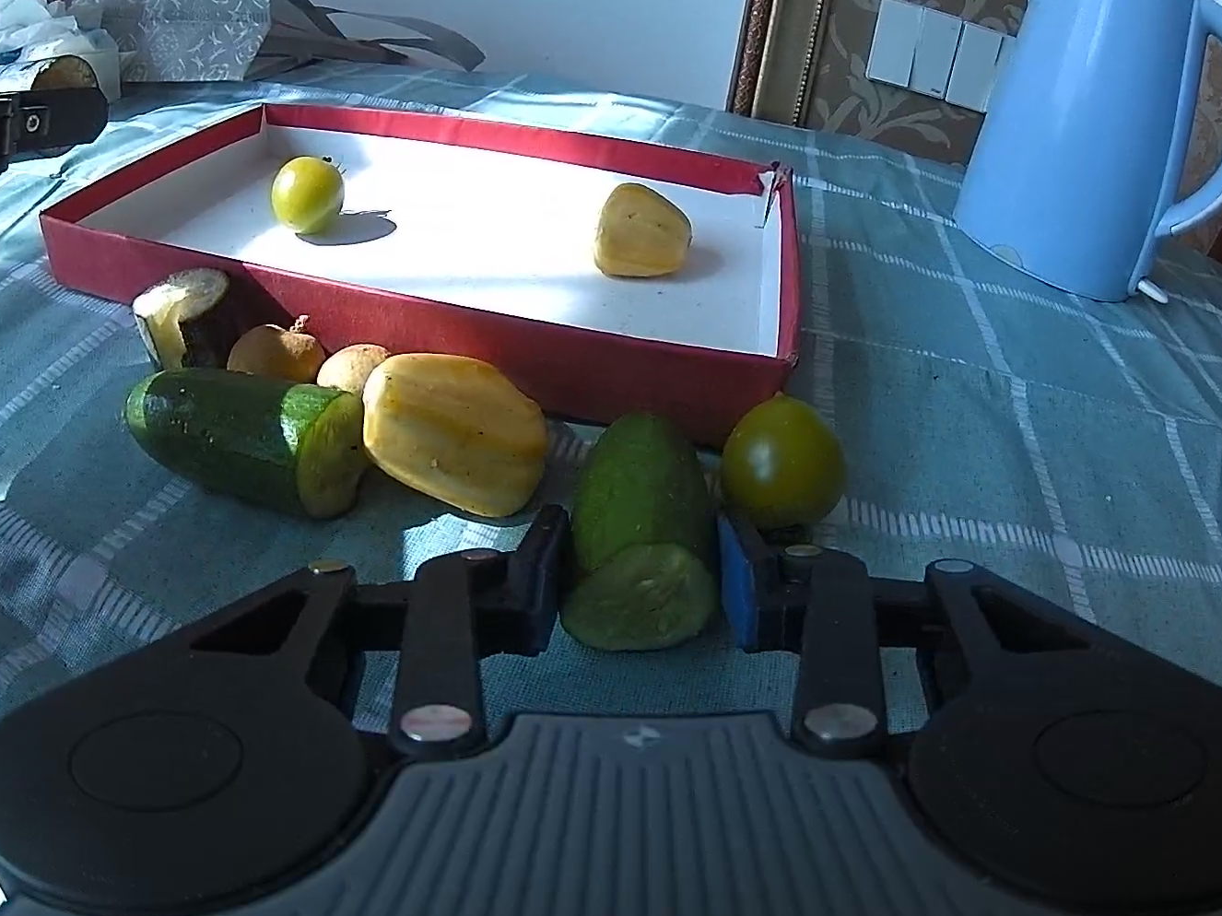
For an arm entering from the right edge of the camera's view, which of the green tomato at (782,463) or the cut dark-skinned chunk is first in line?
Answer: The green tomato.
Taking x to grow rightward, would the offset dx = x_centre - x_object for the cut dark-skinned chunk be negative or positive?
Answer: Positive.
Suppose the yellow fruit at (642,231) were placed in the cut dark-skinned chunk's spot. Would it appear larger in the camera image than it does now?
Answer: Yes.
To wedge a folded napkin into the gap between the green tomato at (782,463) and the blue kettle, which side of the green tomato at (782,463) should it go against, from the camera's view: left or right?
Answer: Right.
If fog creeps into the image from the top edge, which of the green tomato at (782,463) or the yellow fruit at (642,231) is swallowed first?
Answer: The yellow fruit.
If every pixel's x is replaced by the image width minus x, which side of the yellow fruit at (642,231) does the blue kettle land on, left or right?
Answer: Left.
